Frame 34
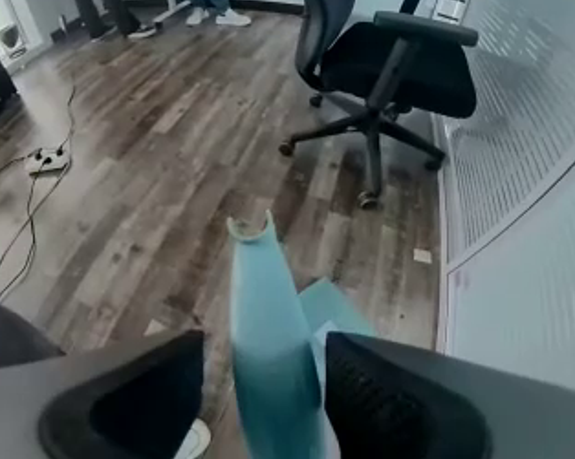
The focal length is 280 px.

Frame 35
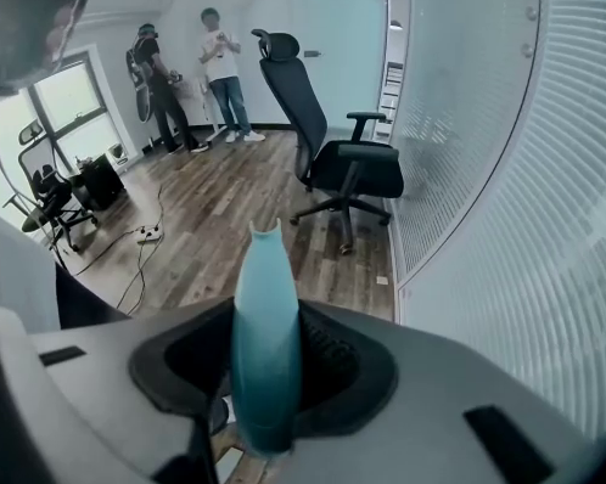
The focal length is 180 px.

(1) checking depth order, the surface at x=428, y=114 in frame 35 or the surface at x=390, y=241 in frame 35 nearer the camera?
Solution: the surface at x=428, y=114 in frame 35
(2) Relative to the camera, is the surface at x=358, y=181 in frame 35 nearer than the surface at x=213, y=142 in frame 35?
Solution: yep
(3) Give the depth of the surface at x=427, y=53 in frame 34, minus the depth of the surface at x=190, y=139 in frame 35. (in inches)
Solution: -42.6 in
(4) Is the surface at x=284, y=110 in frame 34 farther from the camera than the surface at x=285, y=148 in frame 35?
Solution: nope
